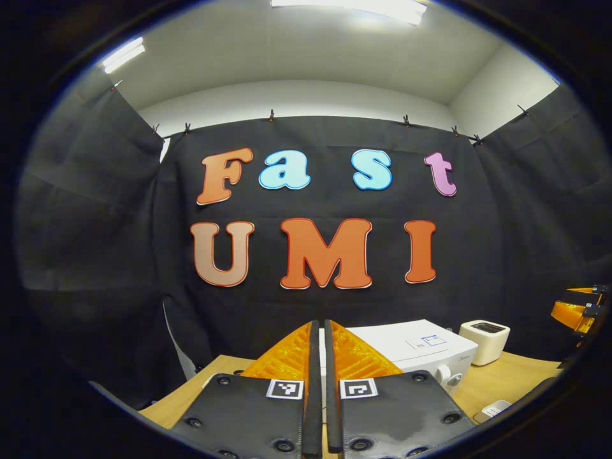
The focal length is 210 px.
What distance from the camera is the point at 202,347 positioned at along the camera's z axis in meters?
0.763

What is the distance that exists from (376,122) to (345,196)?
1.906ft

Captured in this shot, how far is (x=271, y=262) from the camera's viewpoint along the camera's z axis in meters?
0.771

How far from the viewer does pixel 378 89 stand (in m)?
1.783

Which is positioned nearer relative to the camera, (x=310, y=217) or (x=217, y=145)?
(x=310, y=217)

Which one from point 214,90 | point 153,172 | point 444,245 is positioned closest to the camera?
point 444,245

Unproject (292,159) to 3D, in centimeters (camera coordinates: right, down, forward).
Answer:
(-6.4, -36.0, 87.6)

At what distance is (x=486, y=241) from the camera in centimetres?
63.0

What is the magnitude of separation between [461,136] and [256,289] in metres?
1.512

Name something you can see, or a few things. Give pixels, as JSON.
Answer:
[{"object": "toaster", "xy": [484, 341]}]

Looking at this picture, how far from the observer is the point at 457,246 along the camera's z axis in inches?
26.99

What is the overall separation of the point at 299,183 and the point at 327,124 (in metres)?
0.445

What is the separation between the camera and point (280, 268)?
0.767m

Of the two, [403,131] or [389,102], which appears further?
[389,102]

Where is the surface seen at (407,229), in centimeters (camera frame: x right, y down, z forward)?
(41.4, 0.0, 75.9)

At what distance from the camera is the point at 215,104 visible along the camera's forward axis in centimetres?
165.2

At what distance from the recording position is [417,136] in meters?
0.903

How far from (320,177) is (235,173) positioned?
1.267 ft
